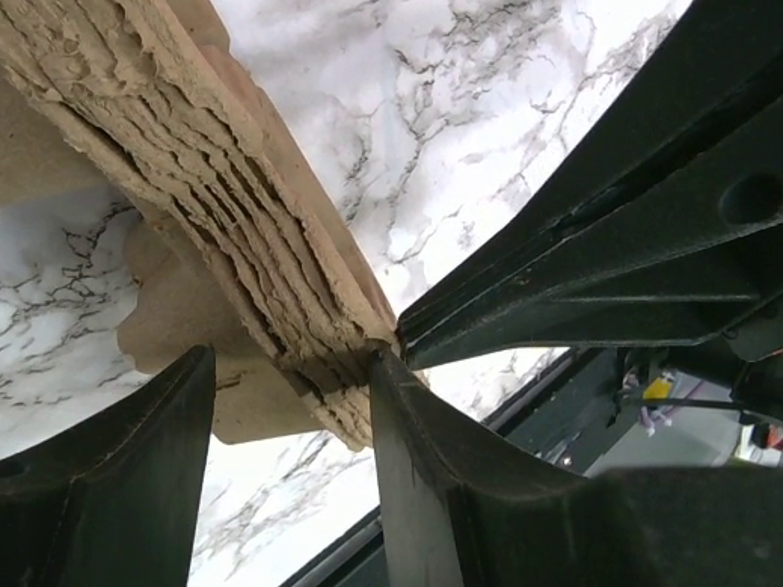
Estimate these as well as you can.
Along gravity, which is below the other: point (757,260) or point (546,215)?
point (546,215)
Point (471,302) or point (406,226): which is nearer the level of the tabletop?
point (406,226)
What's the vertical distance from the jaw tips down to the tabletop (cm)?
8.7 centimeters
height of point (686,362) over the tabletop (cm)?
3.3 centimeters
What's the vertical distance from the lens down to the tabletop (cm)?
19.4 centimeters
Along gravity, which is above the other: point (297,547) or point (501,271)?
point (501,271)
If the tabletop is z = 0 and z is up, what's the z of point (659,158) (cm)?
14.6 centimeters
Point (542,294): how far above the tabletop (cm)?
13.3 centimeters
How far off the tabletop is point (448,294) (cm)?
11.3 centimeters
